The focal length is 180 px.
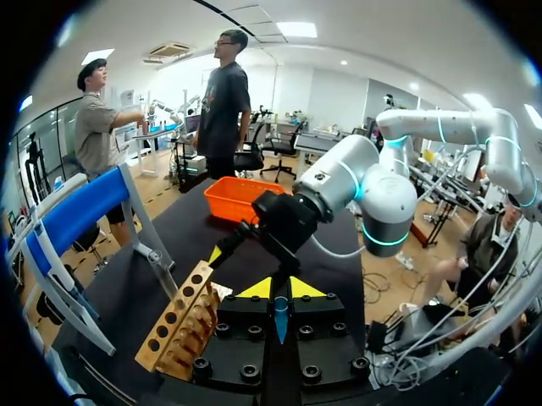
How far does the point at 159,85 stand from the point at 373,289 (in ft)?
19.576

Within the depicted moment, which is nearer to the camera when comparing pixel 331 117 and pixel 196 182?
pixel 196 182

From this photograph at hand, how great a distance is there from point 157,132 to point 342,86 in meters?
4.580

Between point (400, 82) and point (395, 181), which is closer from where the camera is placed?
point (395, 181)

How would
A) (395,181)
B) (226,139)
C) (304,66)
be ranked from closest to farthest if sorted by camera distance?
(395,181)
(226,139)
(304,66)

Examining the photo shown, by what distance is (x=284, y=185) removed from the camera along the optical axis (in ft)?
8.494

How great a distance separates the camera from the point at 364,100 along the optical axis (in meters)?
3.915

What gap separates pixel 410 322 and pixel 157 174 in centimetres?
367.3

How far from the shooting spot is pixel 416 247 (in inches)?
67.03

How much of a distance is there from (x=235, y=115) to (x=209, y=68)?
4.849 m

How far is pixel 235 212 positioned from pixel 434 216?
137.18 inches

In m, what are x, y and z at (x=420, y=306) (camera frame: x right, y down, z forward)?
(1.232, 0.833, 1.044)

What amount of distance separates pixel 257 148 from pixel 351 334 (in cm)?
200.3

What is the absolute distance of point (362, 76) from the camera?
350.6 cm

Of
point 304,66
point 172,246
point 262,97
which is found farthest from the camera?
point 262,97

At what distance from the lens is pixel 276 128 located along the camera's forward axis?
12.647ft

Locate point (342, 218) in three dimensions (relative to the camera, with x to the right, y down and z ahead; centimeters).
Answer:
(24.0, 2.7, 66.1)

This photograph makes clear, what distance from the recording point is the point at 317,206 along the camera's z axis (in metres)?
0.276

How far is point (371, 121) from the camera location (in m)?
4.127

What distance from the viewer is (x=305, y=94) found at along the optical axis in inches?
163.50

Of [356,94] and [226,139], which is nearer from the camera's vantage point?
[226,139]

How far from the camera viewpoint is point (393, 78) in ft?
8.988

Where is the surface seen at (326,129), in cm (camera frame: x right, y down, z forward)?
(97.4, -171.0, 339.3)
